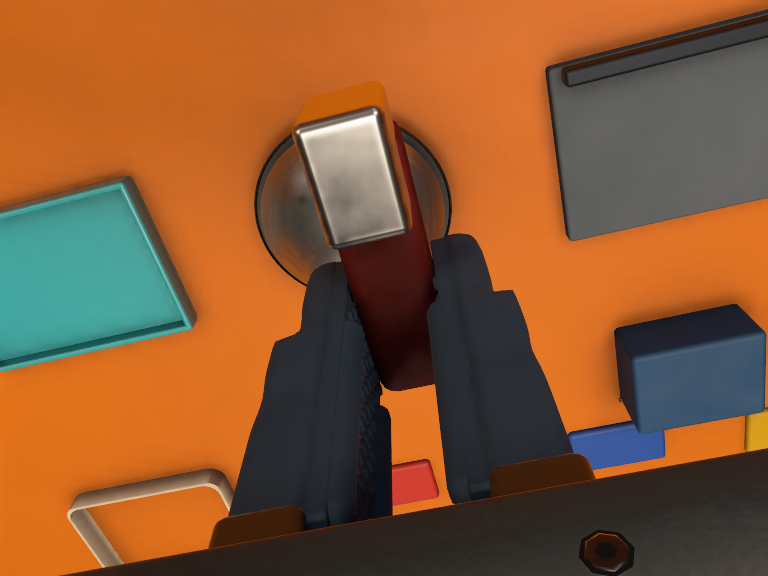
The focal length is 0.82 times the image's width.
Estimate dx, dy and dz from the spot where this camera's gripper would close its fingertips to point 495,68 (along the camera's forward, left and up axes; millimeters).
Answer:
(144, -47, 105)

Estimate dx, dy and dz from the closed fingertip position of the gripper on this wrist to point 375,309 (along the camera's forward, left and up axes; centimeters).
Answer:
(-2.0, 0.7, -0.2)

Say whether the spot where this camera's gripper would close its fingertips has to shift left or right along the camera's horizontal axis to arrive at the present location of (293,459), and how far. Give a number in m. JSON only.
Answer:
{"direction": "left", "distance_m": 0.018}

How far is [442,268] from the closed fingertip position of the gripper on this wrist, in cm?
2.4

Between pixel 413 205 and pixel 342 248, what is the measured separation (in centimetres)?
1.8

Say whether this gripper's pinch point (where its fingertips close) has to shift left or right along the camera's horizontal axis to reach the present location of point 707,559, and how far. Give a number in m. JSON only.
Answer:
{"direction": "right", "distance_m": 0.023}

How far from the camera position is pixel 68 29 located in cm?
28.9

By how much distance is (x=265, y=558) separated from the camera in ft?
0.217

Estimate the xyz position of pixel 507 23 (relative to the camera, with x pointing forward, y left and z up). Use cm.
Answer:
(28.8, -5.6, 12.0)

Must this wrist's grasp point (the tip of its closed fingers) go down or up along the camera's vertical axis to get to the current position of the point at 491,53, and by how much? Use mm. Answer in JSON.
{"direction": "up", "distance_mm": 111}

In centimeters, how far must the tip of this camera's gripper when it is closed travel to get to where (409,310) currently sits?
2.0

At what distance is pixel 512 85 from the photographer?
0.301 meters

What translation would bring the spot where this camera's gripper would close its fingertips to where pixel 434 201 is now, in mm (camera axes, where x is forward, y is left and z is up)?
(153, -20, 44)

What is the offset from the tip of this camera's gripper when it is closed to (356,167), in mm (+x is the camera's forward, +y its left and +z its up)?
(-46, 9, 23)

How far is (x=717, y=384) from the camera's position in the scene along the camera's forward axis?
346mm

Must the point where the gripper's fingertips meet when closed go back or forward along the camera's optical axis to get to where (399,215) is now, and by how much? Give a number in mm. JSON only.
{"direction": "back", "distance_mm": 42}

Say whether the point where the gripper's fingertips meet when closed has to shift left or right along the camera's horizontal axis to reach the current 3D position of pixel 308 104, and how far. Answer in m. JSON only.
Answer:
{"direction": "left", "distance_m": 0.019}

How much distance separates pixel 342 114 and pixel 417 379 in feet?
0.210

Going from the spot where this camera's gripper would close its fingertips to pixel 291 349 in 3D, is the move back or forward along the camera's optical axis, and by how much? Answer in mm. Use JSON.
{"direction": "back", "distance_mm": 35}
